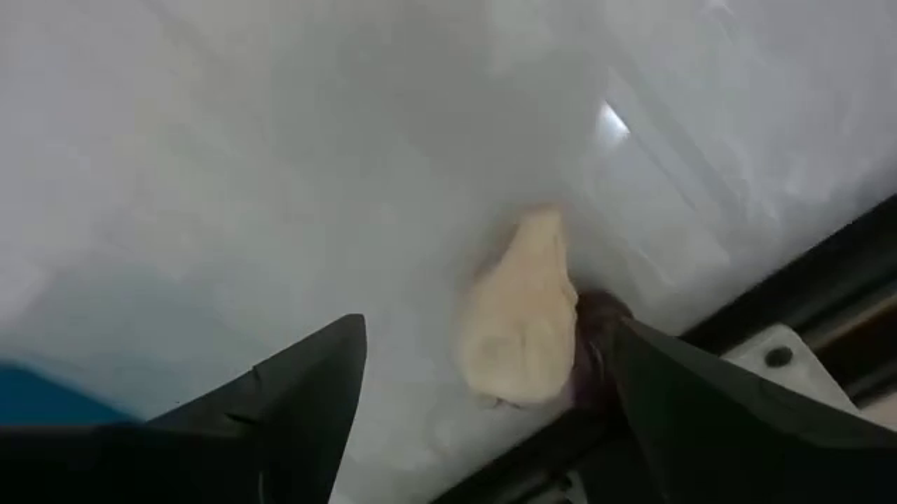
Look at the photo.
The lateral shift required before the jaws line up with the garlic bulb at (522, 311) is 0.013 meters right.
